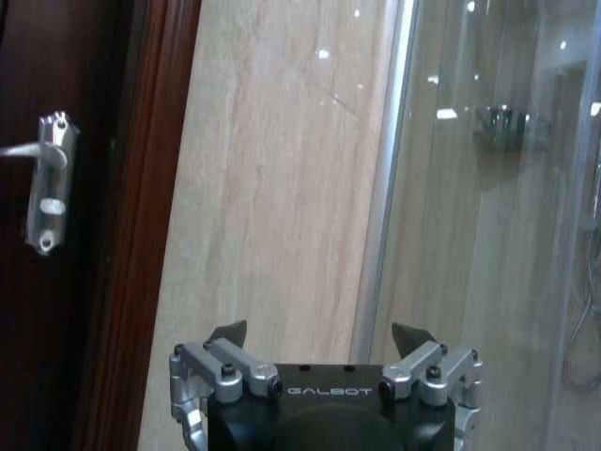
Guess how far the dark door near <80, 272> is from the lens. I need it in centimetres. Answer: Roughly 43.4 cm.
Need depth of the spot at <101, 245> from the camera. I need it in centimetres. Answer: Roughly 40.9 cm.
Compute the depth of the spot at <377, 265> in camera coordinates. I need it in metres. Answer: Roughly 0.760 m.
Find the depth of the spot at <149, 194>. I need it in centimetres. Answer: Roughly 40.8 cm.
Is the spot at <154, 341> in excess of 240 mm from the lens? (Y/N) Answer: Y.
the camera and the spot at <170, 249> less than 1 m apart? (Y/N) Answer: Y.
